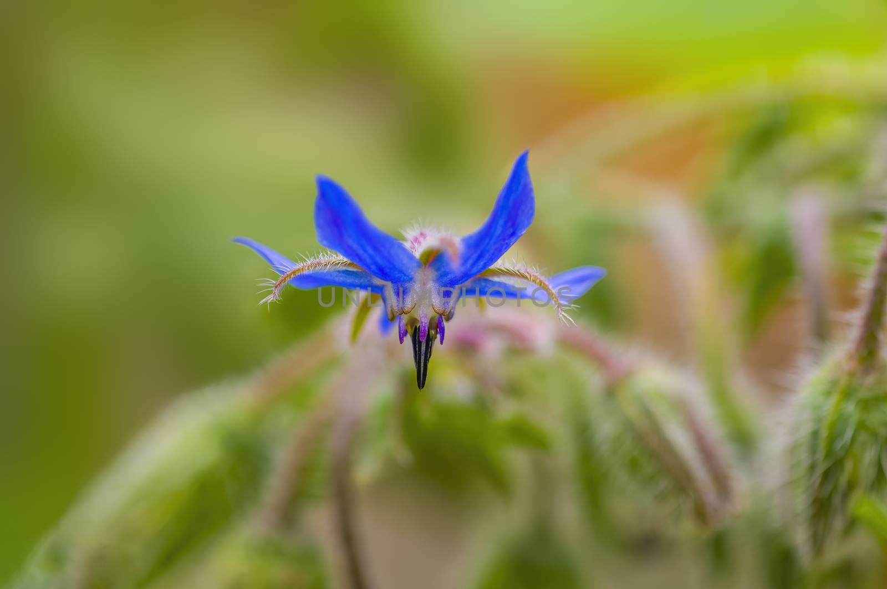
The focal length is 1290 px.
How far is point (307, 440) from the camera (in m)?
0.11
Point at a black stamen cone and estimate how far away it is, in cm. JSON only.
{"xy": [421, 356], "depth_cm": 8.6}
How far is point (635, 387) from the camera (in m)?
0.10
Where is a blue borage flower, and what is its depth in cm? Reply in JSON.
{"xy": [426, 264], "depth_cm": 8.1}
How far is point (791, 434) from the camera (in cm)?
10.0
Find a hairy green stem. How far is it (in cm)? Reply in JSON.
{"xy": [295, 466], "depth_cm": 11.2}
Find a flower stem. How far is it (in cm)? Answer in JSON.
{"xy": [811, 260], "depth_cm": 11.6}
